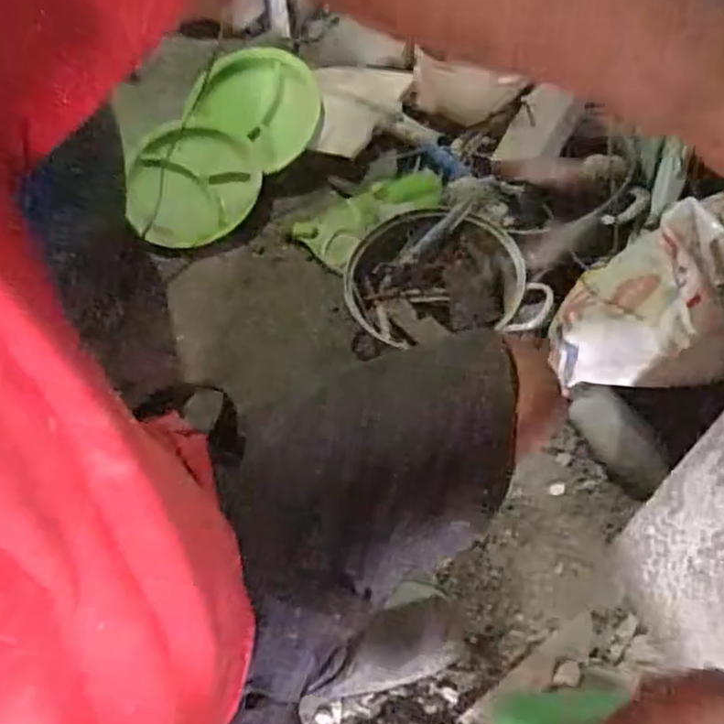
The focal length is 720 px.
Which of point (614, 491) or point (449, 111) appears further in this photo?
point (449, 111)

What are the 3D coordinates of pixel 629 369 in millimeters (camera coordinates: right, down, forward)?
(308, 9, 828)

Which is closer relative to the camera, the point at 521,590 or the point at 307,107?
the point at 521,590

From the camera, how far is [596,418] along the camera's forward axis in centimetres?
90.5

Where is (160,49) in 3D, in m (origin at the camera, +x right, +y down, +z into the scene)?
(-0.366, -0.567, 1.314)

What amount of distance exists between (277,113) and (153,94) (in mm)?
286

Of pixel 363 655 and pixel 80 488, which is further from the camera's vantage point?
pixel 363 655

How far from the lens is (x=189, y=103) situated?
1.262 metres

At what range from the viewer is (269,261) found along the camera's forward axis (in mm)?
1137

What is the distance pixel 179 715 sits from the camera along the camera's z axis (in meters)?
0.369

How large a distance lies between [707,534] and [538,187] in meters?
0.586

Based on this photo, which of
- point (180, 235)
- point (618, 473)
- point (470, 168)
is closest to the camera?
point (618, 473)

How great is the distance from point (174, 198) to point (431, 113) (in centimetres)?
46.5

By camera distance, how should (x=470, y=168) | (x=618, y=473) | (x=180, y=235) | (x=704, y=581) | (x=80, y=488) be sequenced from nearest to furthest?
1. (x=80, y=488)
2. (x=704, y=581)
3. (x=618, y=473)
4. (x=470, y=168)
5. (x=180, y=235)

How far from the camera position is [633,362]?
31.83 inches

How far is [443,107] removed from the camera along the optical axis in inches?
48.20

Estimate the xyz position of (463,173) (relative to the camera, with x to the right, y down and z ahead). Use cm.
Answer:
(15.3, -28.4, 108.8)

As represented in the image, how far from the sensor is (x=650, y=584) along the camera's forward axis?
29.19 inches

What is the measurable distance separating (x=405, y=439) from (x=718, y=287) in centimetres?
33.5

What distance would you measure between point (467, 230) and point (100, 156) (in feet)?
2.050

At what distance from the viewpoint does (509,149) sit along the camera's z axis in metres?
1.029

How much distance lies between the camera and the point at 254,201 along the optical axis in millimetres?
1199

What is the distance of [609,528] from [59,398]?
0.738 m
